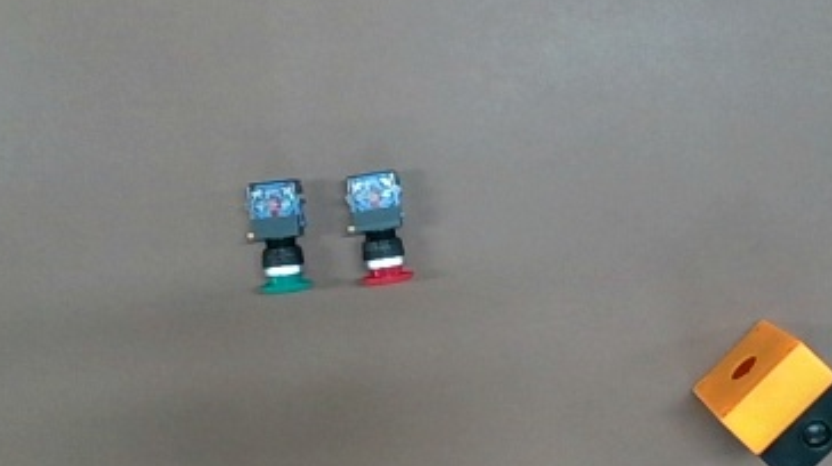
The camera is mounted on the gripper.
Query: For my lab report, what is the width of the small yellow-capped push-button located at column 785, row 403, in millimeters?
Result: 90 millimeters
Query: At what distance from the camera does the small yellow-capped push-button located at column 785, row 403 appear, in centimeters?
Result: 55.7 centimeters
